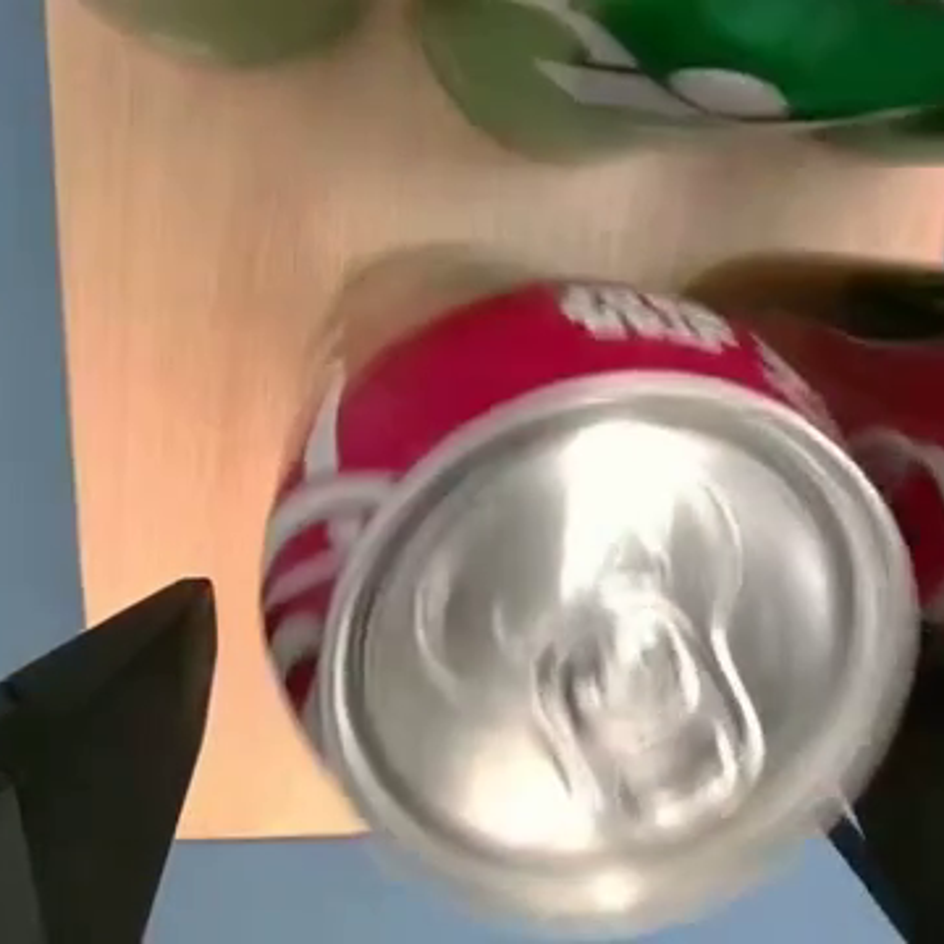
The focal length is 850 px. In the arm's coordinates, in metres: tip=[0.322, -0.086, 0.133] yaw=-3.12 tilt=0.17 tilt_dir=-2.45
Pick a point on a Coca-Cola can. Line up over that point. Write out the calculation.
Coca-Cola can: pixel (599, 630)
Spot straight below the gripper: (521, 620)
Gap right in the image ~ -0.001 m
Gap up in the image ~ 0.014 m
Image right, in the arm's axes = (cos(yaw), sin(yaw)) = (cos(-3.12), sin(-3.12)) = (-1.000, -0.022)
Image up, in the arm's axes = (-sin(yaw), cos(yaw)) = (0.022, -1.000)
Move = gap right * image right + gap up * image up = -0.001 * (-1.000, -0.022) + 0.014 * (0.022, -1.000) = (0.001, -0.014) m
Goal = tip + move = (0.322, -0.086) + (0.001, -0.014) = (0.323, -0.100) m
Length of the move = sqrt(0.001**2 + (-0.014)**2) = 0.014 m
Lined up to begin with (within 0.02 m)? 0.014 < 0.02, so yes
